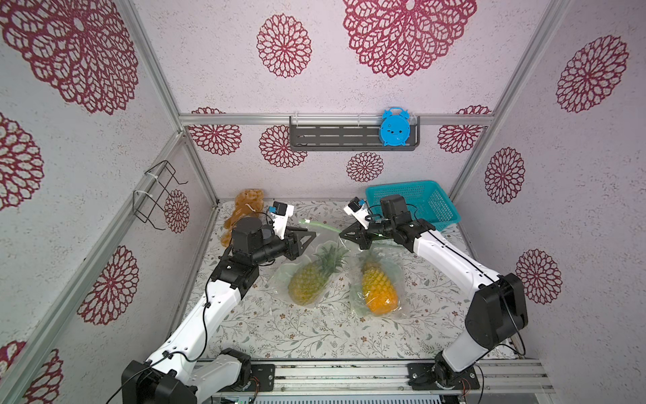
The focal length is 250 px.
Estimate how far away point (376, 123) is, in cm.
97.5
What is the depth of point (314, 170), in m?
1.155
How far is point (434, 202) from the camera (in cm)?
117.7
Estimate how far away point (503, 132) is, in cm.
94.1
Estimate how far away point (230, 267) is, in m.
0.549
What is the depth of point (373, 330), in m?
0.850
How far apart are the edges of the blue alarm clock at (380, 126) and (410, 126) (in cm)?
10.8
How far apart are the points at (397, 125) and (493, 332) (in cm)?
70.8
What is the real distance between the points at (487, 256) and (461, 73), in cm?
70.1
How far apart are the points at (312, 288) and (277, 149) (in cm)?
60.6
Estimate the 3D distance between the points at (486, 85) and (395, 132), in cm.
34.5
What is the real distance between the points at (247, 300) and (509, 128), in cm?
113.9
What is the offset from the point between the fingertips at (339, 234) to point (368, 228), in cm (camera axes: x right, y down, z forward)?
7.9, -2.3, -7.4
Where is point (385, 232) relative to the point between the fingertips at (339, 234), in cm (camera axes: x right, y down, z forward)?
12.5, -1.1, -8.7
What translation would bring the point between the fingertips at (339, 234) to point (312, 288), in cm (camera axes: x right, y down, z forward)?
-8.7, 17.8, 2.0
